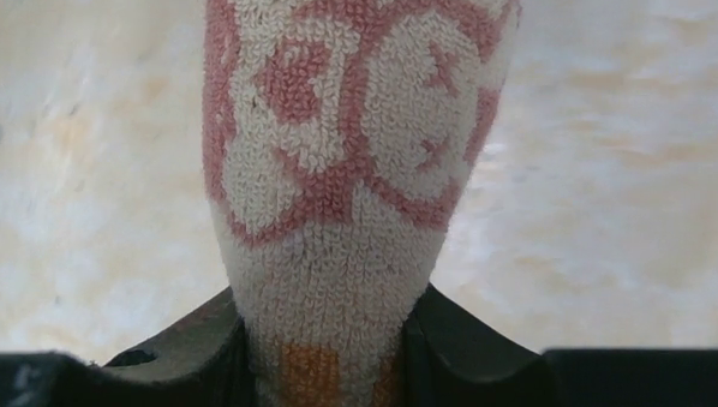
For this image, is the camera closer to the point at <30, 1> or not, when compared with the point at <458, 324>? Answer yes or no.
No.

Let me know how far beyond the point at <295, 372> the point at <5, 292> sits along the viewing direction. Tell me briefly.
17.9 cm behind.

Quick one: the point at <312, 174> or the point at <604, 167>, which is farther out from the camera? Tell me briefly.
The point at <604, 167>.

